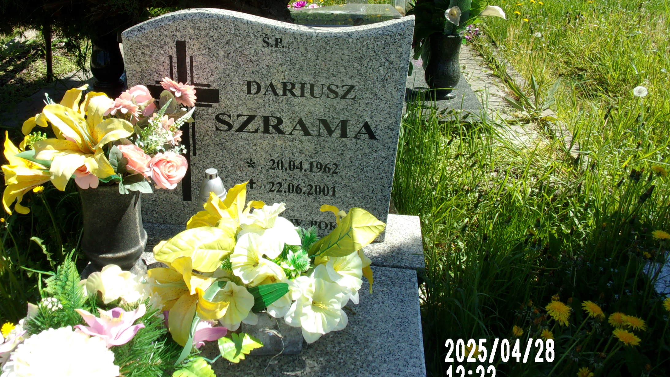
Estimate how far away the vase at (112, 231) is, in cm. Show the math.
Edges: (100, 185), (100, 270)
True span ≈ 18.1 cm
Span in pixels = 270 - 185 = 85 px
Focal length ≈ 640 px
Depth = focal length × true span / span in pixels = 640 × 18.1 / 85 = 136.3 cm
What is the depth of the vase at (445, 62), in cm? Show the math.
Edges: (446, 35), (436, 99)
True span ≈ 24.1 cm
Span in pixels = √((446 - 436)² + (99 - 35)²) = 65 px
Depth = focal length × true span / span in pixels = 640 × 24.1 / 65 = 237.3 cm
